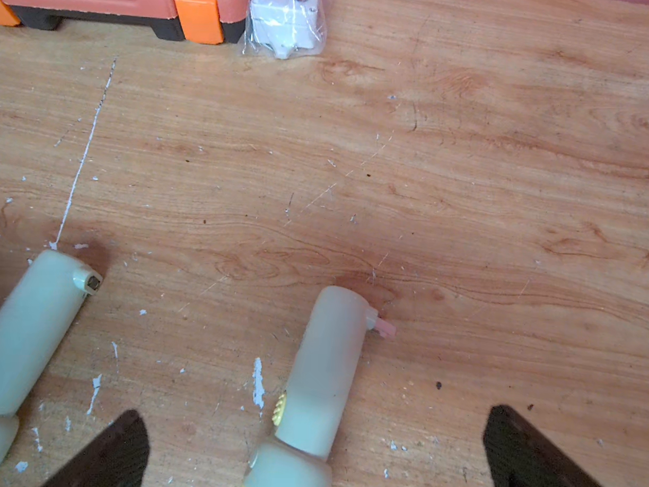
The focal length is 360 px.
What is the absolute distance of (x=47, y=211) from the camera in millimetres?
267

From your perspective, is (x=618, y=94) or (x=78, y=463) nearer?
(x=78, y=463)

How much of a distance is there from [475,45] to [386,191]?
7.30 inches

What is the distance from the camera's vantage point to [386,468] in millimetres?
226

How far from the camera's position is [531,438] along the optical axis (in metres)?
0.084

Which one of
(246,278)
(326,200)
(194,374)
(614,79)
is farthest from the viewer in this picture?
(614,79)

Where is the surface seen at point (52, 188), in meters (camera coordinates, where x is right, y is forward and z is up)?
(-0.214, 0.274, 0.041)

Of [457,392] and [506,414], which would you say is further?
[457,392]

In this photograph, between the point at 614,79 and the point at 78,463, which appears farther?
the point at 614,79

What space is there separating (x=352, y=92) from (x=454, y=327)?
0.674 ft

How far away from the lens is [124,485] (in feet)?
0.287

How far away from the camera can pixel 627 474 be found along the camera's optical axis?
23.3 centimetres

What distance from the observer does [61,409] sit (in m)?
0.225

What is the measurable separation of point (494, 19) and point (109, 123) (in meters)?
0.387

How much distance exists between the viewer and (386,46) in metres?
0.342

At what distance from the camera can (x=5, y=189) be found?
27.1 centimetres

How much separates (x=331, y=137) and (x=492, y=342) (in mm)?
193

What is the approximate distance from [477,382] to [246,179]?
21.8 centimetres

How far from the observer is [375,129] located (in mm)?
309

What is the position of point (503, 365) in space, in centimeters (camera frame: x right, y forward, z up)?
(12.2, 25.0, -7.7)

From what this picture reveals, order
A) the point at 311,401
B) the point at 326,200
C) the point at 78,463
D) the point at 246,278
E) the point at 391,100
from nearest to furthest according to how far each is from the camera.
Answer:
the point at 78,463 < the point at 311,401 < the point at 246,278 < the point at 326,200 < the point at 391,100

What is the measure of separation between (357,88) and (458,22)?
0.455ft

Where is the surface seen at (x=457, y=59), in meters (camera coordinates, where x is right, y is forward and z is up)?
(0.129, 0.342, 0.168)
